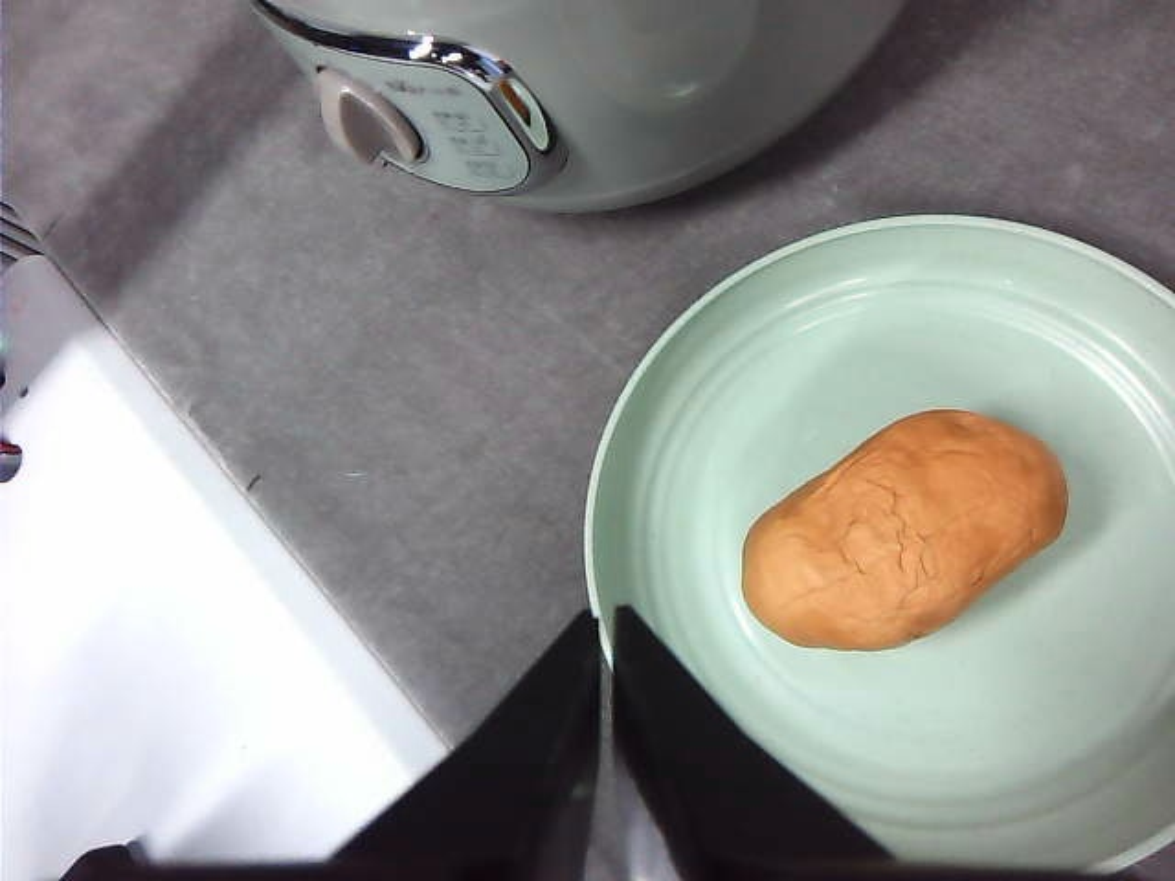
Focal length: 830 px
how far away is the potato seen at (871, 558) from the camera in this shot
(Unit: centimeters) The camera is 21.9 cm from the potato seen at (871, 558).
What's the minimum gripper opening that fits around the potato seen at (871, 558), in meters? That'd be about 0.050 m.
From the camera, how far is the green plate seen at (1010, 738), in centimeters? Close to 24.1 cm.
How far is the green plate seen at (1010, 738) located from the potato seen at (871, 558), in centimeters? About 7.5 cm, straight-line.
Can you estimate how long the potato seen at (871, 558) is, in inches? It's 3.4 in long.
